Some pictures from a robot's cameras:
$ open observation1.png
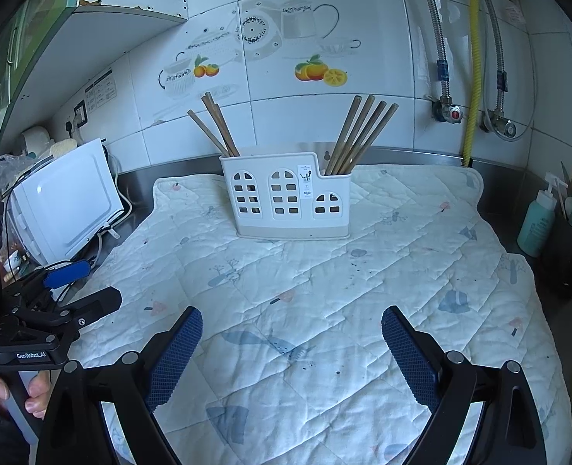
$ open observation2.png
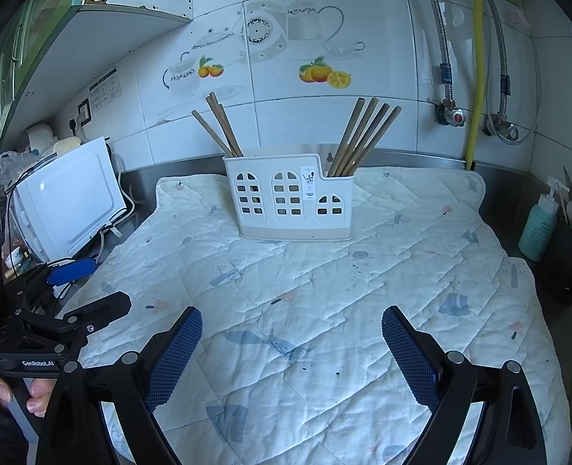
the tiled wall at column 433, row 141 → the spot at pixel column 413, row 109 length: 7.8 centimetres.
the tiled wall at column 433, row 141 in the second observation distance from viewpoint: 39.3 centimetres.
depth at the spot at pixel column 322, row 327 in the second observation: 24.2 centimetres.
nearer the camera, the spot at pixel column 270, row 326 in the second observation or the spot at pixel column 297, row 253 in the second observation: The spot at pixel column 270, row 326 in the second observation.
